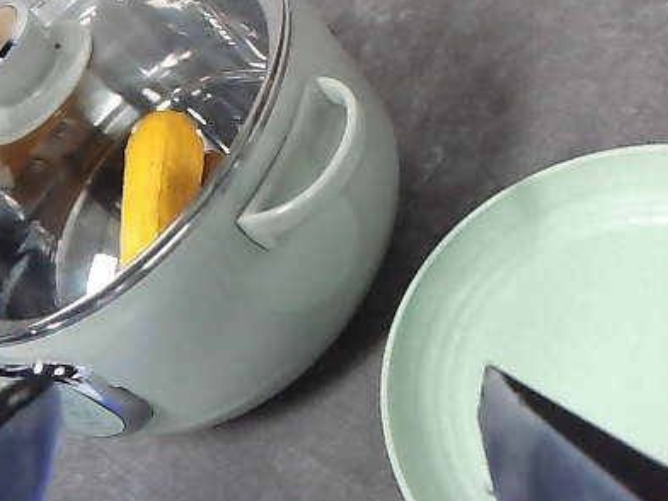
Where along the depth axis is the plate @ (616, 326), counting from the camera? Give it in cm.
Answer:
The plate @ (616, 326) sits about 33.3cm away.
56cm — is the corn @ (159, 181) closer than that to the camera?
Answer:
Yes
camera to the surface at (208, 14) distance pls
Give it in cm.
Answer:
I'd estimate 41.3cm.
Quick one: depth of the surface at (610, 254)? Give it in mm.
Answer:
Maybe 349mm.
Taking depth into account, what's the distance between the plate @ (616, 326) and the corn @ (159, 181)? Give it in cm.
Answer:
I get 22.6cm.
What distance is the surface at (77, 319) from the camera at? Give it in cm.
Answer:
Close to 29.5cm.
